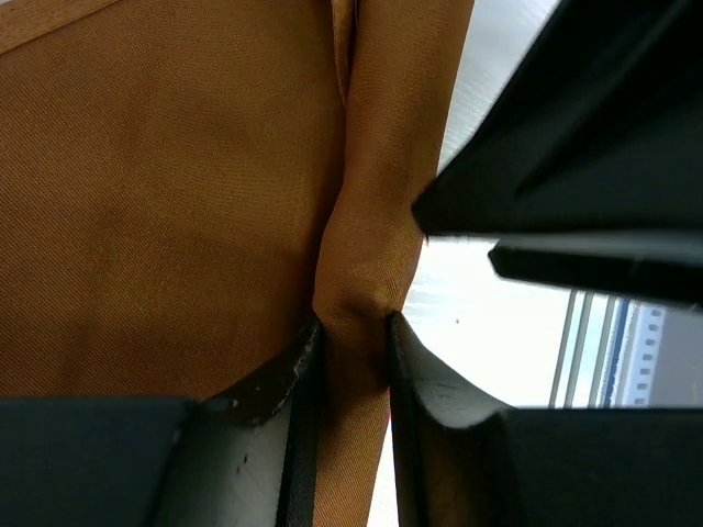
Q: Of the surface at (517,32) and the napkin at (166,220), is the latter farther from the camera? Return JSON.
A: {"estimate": false}
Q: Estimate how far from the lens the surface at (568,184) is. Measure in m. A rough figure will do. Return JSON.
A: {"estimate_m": 0.09}
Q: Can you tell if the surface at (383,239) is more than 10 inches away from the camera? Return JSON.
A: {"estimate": false}
